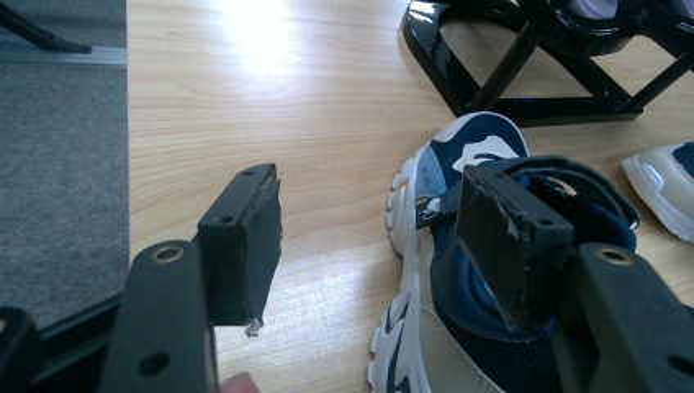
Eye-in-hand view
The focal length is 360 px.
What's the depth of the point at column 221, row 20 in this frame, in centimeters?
Approximately 30.5 cm.

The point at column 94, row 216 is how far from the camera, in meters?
Approximately 0.834 m.

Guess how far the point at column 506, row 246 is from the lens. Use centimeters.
Approximately 8.1 cm.

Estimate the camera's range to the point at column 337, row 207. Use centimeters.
Approximately 22.5 cm.

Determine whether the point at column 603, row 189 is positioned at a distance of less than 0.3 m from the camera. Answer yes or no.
Yes.

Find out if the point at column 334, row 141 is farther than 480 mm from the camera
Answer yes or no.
No.

